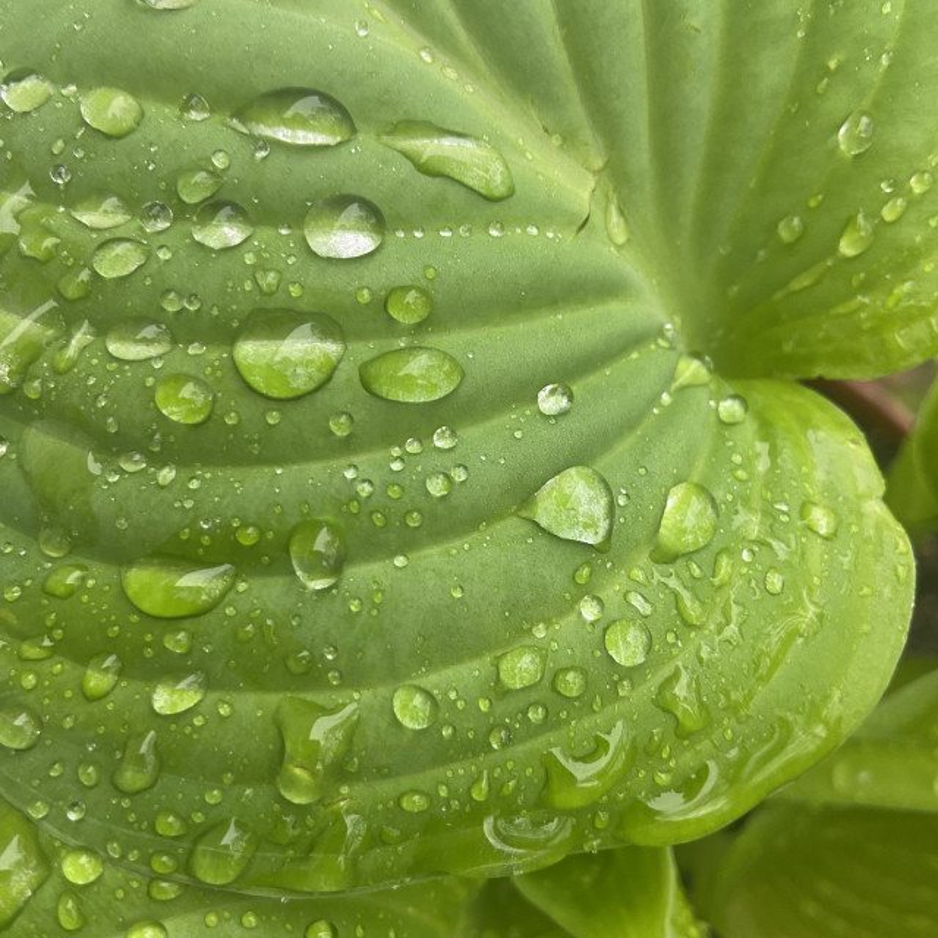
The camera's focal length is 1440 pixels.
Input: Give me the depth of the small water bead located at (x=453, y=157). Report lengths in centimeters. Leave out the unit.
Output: 12.6
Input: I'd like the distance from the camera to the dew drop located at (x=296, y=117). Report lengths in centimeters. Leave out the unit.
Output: 12.0
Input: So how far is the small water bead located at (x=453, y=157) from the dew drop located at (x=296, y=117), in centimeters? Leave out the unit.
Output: 1.4
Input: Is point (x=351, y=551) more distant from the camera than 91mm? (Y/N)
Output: Y.
